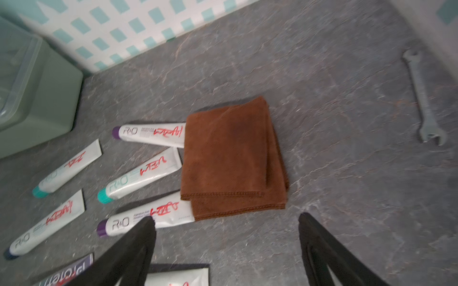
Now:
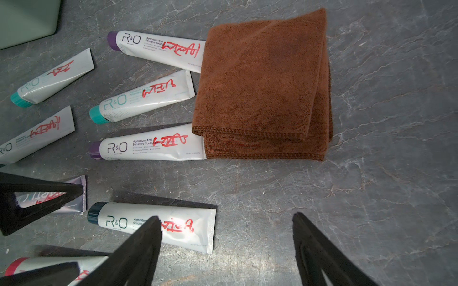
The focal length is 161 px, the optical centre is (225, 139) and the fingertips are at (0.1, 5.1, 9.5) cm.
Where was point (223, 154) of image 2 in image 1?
[207, 215]
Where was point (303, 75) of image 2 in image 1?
[256, 144]
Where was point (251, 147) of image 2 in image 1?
[228, 205]
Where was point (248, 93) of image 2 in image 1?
[219, 161]
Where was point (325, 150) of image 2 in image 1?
[287, 198]
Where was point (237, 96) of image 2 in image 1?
[212, 165]
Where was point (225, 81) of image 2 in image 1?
[202, 154]
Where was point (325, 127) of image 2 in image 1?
[281, 180]
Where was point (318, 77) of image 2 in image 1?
[266, 144]
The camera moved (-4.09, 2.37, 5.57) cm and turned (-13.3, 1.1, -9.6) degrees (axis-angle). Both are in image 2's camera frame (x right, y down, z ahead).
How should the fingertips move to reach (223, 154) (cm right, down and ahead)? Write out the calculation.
In image 1: (207, 215)
Lens distortion: small
With the camera's turn undone = (207, 215) rotated by (13.3, -1.1, 9.6) degrees = (197, 170)
Parallax in x = 197 - 223 = -26 px
Pixels from centre = 197 - 225 = -28 px
Depth = (focal length * move right - pixels from centre * move ahead) / parallax = (161 * (-4.09) - (-28) * 5.57) / (-26) = (-658.49 - (-155.96)) / (-26) = -502.53 / (-26) = 19.3 cm
Right of the camera: about -0.2 cm
Down from the camera: about 1.6 cm
From the fingertips = (right, down, depth) - fingertips = (-0.2, 1.6, 19.3) - (0.1, 5.1, 9.5) = (-0.3, -3.5, 9.8) cm
Between the fingers? no
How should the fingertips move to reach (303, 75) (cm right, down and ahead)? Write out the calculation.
In image 1: (256, 144)
Lens distortion: small
With the camera's turn undone = (256, 144) rotated by (13.3, -1.1, 9.6) degrees = (255, 111)
Parallax in x = 255 - 303 = -48 px
Pixels from centre = 255 - 225 = 30 px
Depth = (focal length * move right - pixels from centre * move ahead) / parallax = (161 * (-4.09) - 30 * 5.57) / (-48) = (-658.49 - 167.1) / (-48) = -825.59 / (-48) = 17.2 cm
Right of the camera: about 8.4 cm
Down from the camera: about -6.4 cm
From the fingertips = (right, down, depth) - fingertips = (8.4, -6.4, 17.2) - (0.1, 5.1, 9.5) = (8.3, -11.5, 7.7) cm
Between the fingers? no
